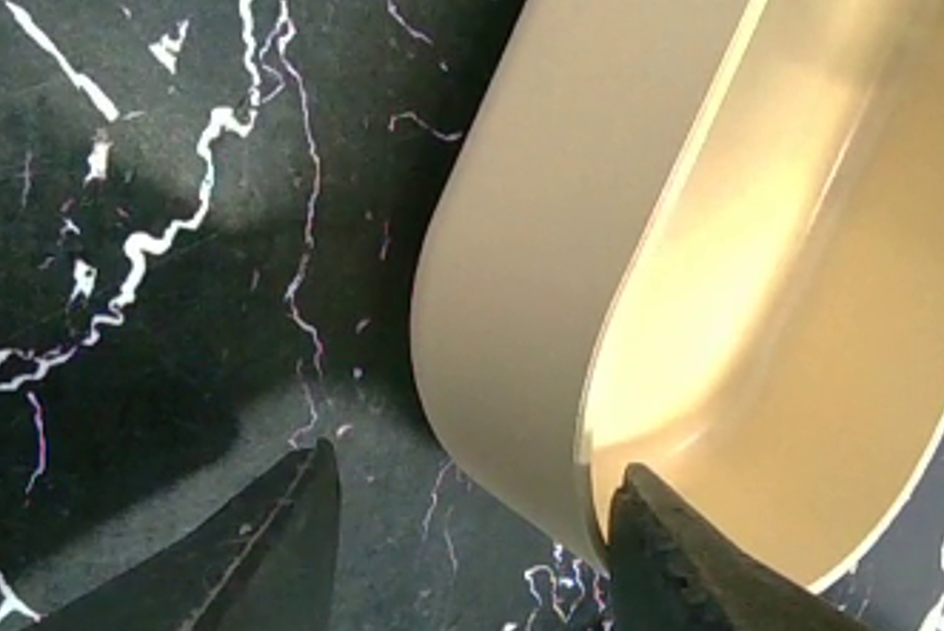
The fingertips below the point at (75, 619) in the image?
No.

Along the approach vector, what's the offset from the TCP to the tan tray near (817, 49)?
9.2 centimeters.

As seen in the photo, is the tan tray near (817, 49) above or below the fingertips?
Above.

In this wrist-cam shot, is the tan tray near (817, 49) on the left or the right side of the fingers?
Right.

